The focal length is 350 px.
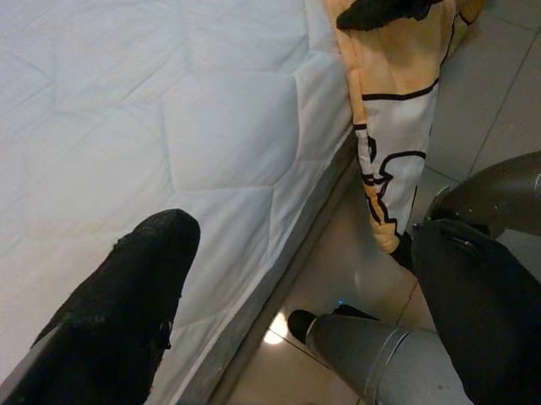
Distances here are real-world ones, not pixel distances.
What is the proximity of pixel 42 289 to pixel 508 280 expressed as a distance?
0.293 metres

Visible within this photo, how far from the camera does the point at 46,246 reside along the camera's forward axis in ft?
0.869

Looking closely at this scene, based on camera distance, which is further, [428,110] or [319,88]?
[428,110]

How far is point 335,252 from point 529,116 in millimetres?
617

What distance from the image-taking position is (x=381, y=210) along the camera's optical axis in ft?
1.377

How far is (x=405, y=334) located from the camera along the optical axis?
0.306 m

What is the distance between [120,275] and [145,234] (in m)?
0.016

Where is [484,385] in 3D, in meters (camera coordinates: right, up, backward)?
(0.041, -0.034, -0.067)

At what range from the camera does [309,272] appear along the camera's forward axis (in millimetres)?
838

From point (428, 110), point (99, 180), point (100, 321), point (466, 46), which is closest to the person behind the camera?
point (100, 321)

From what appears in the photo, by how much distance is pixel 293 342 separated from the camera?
2.620ft

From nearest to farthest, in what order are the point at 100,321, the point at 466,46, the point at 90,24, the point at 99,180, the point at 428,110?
the point at 100,321, the point at 99,180, the point at 90,24, the point at 428,110, the point at 466,46

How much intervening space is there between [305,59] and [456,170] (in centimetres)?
68.6

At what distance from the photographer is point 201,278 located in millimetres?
285

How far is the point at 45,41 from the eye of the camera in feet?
1.046

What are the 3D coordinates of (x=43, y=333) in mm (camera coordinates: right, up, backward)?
(-38, -21, -57)

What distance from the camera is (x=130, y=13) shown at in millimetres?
320

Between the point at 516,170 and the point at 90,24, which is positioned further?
the point at 516,170

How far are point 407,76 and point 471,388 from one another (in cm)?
35.1

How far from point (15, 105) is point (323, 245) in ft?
2.233

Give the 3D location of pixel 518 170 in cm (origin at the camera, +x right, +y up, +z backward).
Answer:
(27.5, 4.1, -38.4)

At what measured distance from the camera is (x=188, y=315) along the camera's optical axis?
28.2 cm
